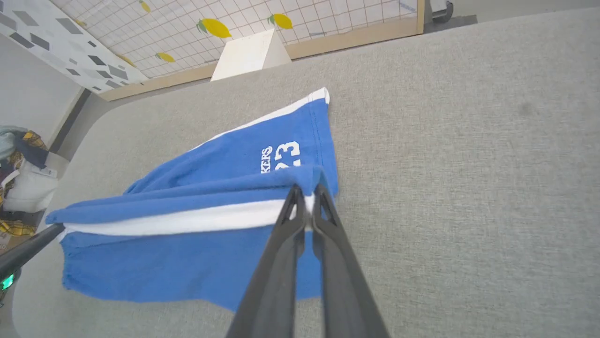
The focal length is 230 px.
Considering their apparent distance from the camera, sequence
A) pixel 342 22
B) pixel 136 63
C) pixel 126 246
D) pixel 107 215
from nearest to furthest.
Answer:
pixel 107 215, pixel 126 246, pixel 342 22, pixel 136 63

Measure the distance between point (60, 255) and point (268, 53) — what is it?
2.432ft

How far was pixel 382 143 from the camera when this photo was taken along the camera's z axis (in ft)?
0.759

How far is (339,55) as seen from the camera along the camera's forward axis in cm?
33.3

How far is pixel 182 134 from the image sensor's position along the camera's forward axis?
0.371 metres

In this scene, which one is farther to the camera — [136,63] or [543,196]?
[136,63]

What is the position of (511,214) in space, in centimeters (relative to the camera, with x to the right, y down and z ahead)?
(15.9, 3.5, 16.7)

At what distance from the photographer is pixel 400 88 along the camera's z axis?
0.256m

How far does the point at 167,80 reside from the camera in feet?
3.851

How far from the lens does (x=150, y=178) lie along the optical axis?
30.5 centimetres

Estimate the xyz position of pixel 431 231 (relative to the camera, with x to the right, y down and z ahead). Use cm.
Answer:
(10.5, 5.1, 18.2)

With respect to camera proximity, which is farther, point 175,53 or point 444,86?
point 175,53

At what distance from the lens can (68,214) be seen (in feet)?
0.733

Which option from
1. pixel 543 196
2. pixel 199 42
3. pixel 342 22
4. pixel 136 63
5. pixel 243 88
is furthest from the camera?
pixel 136 63

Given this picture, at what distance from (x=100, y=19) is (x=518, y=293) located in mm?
1364

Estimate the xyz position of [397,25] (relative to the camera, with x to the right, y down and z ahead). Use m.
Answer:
(0.317, -0.458, 0.734)

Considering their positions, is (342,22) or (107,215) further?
(342,22)

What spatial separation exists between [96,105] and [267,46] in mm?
1563

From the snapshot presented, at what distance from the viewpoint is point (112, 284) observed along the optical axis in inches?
9.31

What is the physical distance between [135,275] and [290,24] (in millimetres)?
834

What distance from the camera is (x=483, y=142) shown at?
0.196m

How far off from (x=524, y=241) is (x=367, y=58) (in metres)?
0.256

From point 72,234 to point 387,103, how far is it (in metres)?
0.363
